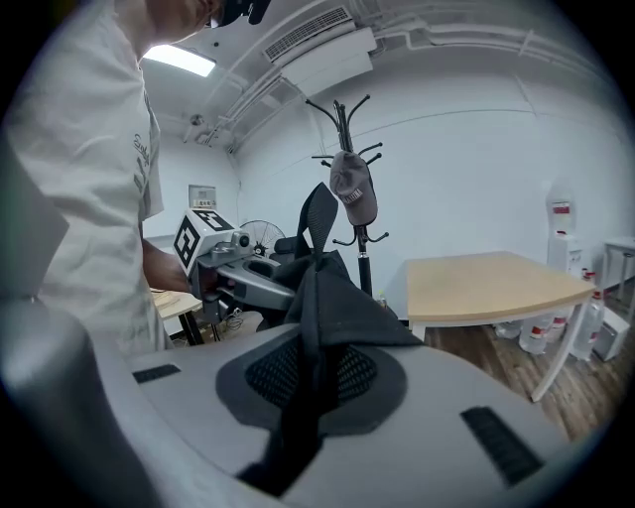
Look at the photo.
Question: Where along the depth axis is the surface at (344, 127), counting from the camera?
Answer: Looks like 0.55 metres.

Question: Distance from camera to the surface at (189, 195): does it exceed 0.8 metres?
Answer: yes

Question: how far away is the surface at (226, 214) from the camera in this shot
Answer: I'd say 2.31 metres.

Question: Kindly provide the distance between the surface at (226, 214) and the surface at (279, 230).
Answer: Just about 1.16 metres.

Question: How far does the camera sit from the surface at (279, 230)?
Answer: Close to 1.95 metres.

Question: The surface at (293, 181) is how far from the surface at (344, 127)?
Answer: Roughly 1.41 metres.

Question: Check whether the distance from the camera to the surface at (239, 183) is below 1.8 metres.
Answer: no

